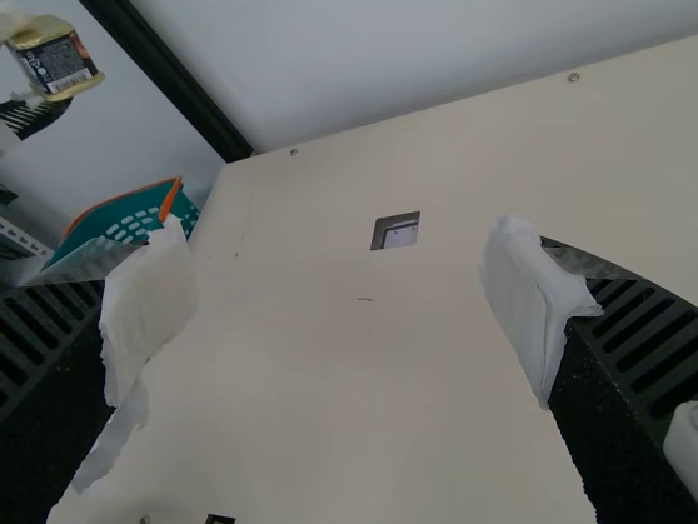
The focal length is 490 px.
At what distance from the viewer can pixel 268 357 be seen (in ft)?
1.98

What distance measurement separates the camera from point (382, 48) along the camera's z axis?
28.05 inches

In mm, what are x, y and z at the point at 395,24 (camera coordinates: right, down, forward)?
(66, -333, 676)

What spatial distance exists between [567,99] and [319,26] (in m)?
0.36

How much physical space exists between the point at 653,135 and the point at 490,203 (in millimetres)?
182

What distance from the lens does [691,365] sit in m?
0.07

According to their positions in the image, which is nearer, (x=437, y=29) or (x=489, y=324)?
(x=489, y=324)

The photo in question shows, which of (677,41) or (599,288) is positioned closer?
(599,288)

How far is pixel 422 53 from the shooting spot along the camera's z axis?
0.70m

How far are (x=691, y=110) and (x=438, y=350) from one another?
1.207 ft

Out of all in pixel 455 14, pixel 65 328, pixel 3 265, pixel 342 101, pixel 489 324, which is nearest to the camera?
pixel 65 328

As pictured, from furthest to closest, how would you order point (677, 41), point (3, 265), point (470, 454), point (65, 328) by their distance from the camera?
point (3, 265) → point (677, 41) → point (470, 454) → point (65, 328)

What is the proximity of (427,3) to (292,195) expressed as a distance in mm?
333

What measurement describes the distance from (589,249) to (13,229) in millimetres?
1336

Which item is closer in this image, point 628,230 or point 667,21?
point 628,230

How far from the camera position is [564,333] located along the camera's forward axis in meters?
0.09

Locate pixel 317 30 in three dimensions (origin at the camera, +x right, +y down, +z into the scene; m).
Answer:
(-0.047, -0.340, 0.713)

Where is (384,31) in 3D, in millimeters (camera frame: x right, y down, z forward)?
(51, -329, 691)

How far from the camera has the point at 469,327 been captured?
491 mm

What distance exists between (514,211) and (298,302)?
285 mm

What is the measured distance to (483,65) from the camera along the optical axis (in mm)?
698

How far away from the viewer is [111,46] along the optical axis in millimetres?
800

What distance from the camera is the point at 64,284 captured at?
0.297 feet
